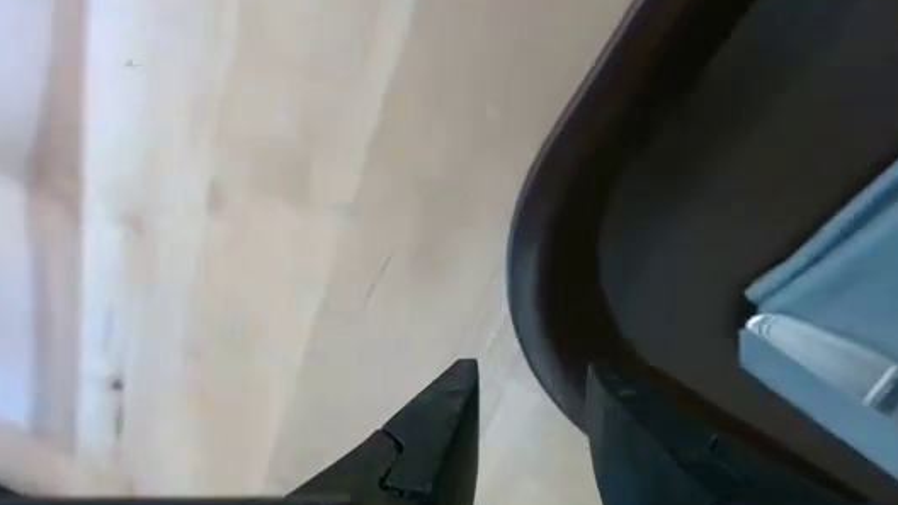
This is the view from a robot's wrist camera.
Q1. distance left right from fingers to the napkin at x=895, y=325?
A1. That's 98 millimetres right.

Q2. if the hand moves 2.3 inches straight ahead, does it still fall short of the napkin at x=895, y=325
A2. no

